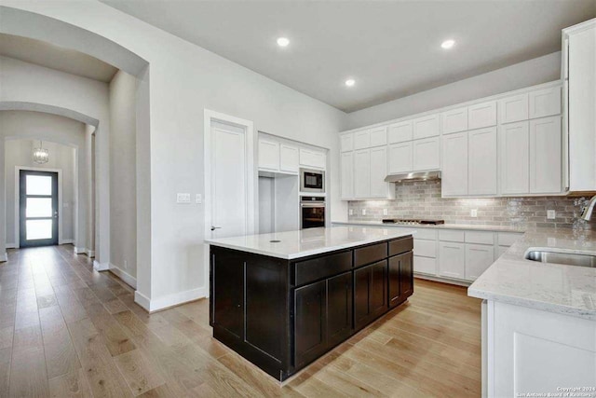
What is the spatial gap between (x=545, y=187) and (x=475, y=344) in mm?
2474

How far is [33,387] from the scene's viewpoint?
1812 mm

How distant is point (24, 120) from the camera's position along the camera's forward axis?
561 cm

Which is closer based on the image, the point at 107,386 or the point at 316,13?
the point at 107,386

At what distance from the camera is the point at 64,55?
156 inches

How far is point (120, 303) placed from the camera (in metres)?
3.36

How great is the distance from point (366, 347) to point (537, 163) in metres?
3.32

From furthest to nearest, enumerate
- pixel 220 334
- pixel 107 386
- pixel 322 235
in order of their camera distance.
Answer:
pixel 322 235 → pixel 220 334 → pixel 107 386

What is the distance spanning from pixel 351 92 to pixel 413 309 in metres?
3.74

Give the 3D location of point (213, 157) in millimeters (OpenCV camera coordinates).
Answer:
(-1136, -565, 3730)

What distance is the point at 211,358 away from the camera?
7.04 feet

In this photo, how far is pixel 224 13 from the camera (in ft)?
9.70

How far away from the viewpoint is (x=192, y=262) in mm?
3465

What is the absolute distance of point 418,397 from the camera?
1.72 meters

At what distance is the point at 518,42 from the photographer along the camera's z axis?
345 centimetres

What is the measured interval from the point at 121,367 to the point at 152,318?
36.1 inches

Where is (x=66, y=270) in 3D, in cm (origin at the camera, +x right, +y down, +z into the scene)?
(-421, 131, 504)

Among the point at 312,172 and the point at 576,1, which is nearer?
the point at 576,1

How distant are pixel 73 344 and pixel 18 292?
233 centimetres

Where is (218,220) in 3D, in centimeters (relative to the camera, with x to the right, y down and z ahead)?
(-109, 29, 378)

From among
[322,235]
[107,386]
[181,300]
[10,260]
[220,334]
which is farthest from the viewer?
[10,260]

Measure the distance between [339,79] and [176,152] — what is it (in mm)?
2822

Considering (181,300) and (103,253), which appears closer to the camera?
(181,300)
